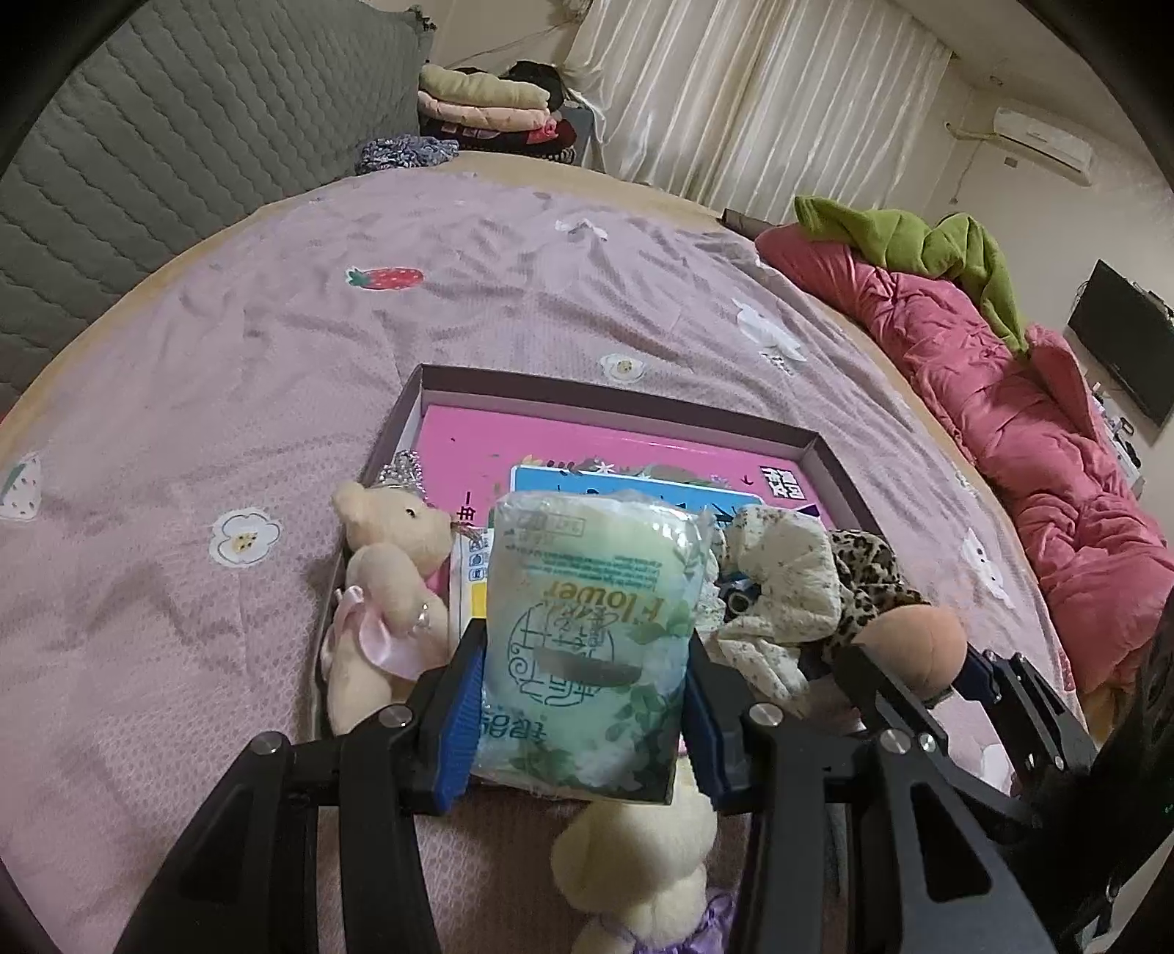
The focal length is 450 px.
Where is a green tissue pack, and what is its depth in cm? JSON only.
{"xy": [593, 581], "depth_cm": 10.0}
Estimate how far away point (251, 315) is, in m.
0.270
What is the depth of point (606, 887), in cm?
9.3
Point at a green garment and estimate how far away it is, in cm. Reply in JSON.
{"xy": [894, 240], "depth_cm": 68.2}
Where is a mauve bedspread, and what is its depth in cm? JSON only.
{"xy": [250, 389], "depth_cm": 22.4}
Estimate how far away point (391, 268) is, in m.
0.371
